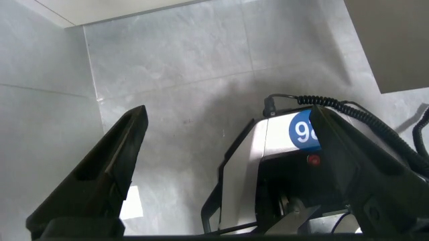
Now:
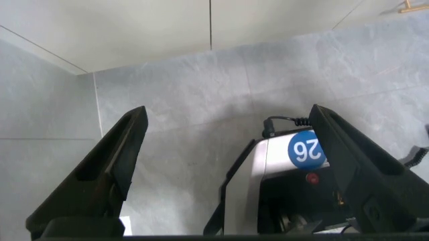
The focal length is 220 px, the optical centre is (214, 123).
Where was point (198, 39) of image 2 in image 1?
out of view
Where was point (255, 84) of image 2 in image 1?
[254, 37]
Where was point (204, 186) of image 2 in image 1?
[201, 144]
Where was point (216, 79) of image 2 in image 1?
[212, 33]
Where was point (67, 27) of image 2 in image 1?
out of view
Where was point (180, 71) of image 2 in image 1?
[174, 26]
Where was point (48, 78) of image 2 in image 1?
[31, 27]
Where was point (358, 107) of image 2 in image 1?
[364, 62]
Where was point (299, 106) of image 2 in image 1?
[300, 62]
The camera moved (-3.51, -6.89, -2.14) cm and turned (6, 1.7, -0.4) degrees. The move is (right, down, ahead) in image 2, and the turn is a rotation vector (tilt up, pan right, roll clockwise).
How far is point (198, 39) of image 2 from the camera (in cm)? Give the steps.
In image 1: out of view, so can't triangulate
Estimated depth: about 64.1 cm
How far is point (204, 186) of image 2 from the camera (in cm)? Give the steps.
In image 1: (201, 144)
Lens distortion: small
Without the rotation = (201, 144) rotated by (-6, -1.7, 0.4) degrees = (194, 168)
Shift in y = 168 - 186 = -18 px
Pixels from centre = 168 - 123 = 45 px
Depth = (focal length * move down - pixels from centre * move ahead) / shift = (220 * (-6.89) - 45 * (-2.14)) / (-18) = (-1515.8 - (-96.3)) / (-18) = -1419.5 / (-18) = 78.9 cm
